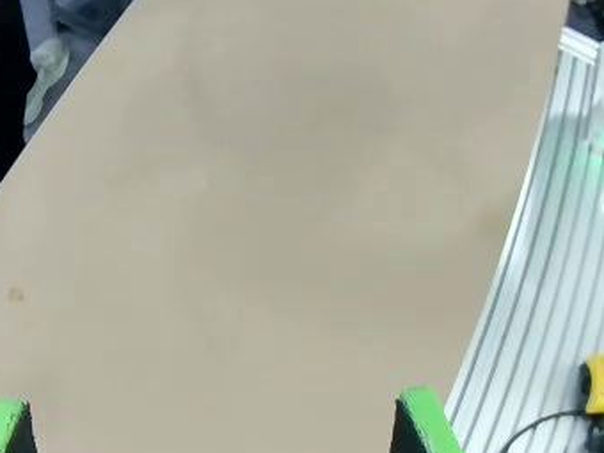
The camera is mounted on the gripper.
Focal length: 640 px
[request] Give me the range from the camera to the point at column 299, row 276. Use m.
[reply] 0.738 m, roughly.
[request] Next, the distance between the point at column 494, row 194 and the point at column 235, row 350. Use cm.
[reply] My estimate is 38.3 cm.
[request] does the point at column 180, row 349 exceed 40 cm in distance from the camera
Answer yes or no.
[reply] Yes
